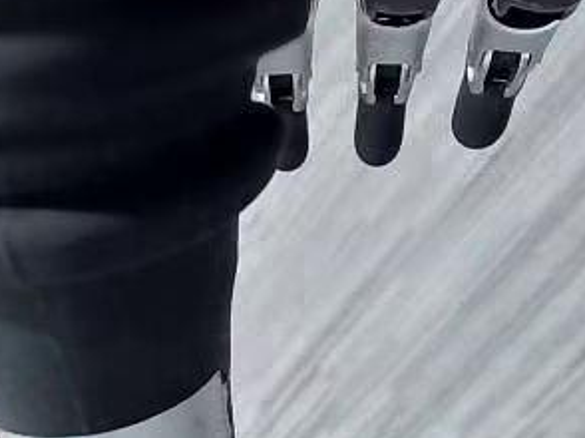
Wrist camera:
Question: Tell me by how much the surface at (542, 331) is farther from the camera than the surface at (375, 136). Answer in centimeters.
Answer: About 54.3 cm.

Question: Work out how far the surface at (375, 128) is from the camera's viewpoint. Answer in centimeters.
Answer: About 19.6 cm.

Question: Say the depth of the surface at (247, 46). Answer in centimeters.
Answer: About 5.5 cm.

